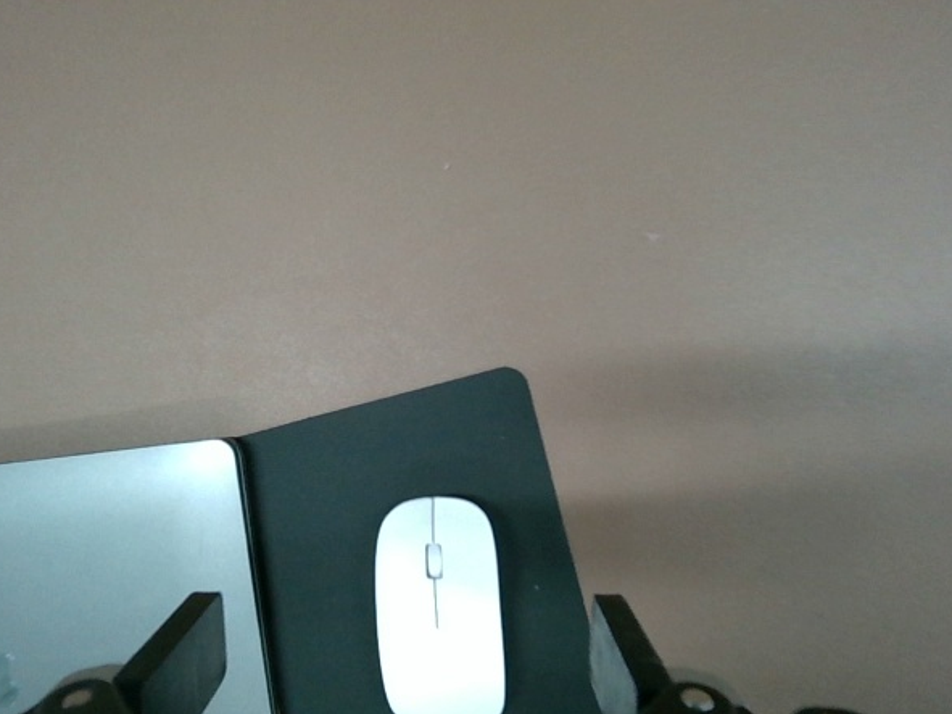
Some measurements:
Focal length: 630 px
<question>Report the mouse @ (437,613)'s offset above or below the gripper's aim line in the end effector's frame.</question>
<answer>down 4.9 centimeters</answer>
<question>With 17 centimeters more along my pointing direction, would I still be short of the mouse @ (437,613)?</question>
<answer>no</answer>
